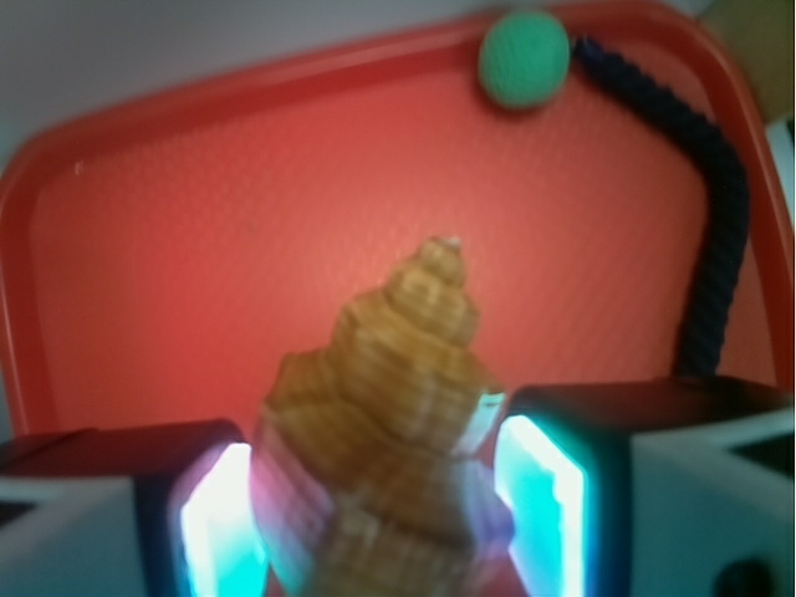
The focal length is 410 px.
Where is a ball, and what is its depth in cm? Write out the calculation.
Position in the image: (524, 60)
Edges: (478, 60), (570, 60)
Size in pixels = 570 - 478 = 92 px
Physical size ≈ 4.1 cm
Depth = focal length · physical size / size in pixels = 410 · 4.1 / 92 = 18.3 cm
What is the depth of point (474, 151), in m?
0.20
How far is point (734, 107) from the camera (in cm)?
18.9
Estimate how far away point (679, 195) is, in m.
0.20
